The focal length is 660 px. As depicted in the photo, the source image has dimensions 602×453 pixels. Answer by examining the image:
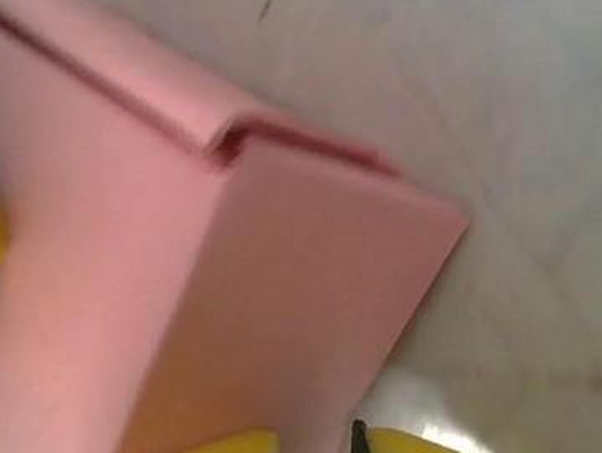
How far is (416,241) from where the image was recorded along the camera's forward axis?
0.296 ft

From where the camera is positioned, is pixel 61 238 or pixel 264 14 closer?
pixel 61 238

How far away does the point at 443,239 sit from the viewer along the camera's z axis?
3.66 inches

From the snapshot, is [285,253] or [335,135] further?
[335,135]

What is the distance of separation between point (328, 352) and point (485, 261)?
25 millimetres

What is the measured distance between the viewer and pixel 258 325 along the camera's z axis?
0.265 feet

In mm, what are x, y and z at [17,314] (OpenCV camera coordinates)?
(-38, 12, 89)

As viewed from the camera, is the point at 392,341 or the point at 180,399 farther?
the point at 392,341

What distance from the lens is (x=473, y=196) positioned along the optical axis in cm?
9.2

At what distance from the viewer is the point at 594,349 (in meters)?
0.09

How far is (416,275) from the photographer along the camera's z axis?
0.10 meters

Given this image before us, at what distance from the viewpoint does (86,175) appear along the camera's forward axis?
0.262 ft

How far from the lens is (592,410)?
87mm

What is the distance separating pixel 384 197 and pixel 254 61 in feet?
0.14

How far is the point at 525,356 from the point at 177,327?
49mm

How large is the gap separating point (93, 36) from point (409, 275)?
5.3 cm

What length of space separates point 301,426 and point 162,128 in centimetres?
4.9

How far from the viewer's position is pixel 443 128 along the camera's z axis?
94 millimetres

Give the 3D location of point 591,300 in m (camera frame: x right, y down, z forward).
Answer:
(0.037, 0.009, 0.084)

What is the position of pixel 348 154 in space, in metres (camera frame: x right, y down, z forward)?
(0.007, -0.010, 0.090)

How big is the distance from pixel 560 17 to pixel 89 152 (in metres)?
0.06
